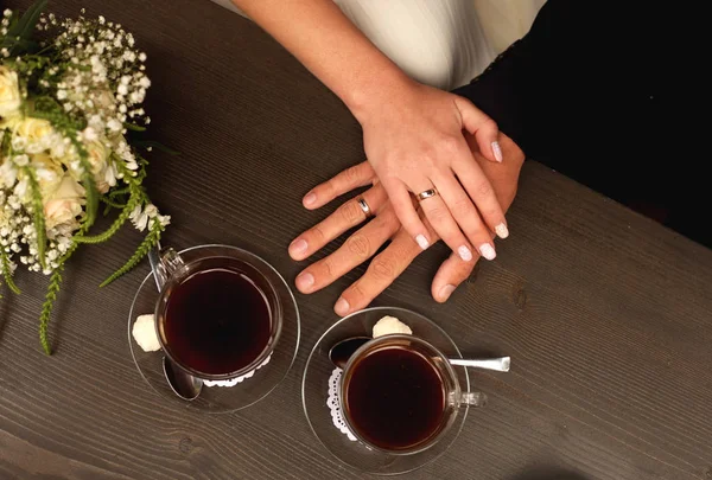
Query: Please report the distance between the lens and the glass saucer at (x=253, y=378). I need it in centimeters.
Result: 77.7
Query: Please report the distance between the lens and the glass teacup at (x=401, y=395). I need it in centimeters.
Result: 78.0
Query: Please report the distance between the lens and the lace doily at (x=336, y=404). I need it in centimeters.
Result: 78.1
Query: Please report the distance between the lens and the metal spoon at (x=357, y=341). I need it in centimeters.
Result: 78.8
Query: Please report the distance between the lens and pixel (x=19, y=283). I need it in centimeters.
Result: 78.5
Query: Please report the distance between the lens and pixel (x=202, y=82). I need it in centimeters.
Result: 80.4
